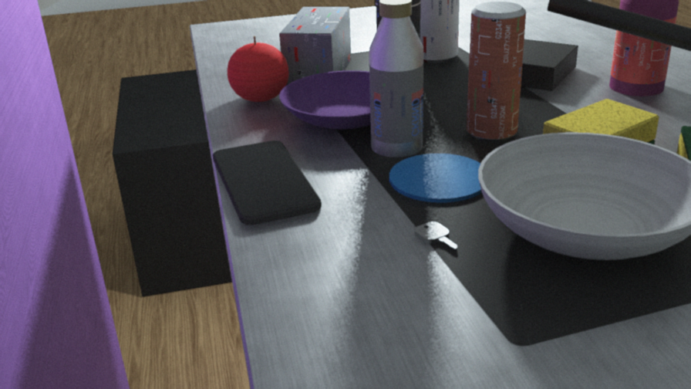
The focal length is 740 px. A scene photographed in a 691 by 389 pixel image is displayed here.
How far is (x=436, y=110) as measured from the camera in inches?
33.32

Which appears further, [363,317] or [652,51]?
[652,51]

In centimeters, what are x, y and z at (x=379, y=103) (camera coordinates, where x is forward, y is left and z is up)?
(72.2, -3.4, 8.9)

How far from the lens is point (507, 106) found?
74.4 cm

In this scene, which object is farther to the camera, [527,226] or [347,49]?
[347,49]

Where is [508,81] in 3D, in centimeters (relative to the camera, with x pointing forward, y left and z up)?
(73.1, -16.2, 11.2)

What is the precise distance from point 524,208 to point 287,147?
0.266 meters

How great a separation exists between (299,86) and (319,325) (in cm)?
41.8

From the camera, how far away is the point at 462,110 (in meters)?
0.843

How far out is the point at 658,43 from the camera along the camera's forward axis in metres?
0.831

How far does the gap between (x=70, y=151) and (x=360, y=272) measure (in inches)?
33.86

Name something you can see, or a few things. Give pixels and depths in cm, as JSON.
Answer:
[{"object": "box", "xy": [316, 42], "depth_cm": 89.5}, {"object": "bowl", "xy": [331, 99], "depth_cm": 87.5}, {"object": "can", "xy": [495, 70], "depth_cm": 72.5}]

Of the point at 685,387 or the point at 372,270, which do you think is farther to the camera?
the point at 372,270

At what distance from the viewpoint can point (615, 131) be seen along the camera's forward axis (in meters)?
0.695

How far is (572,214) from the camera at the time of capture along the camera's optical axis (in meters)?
0.620

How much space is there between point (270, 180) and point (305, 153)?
0.080m

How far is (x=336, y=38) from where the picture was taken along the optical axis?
3.017 feet

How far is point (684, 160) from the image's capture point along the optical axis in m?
0.605
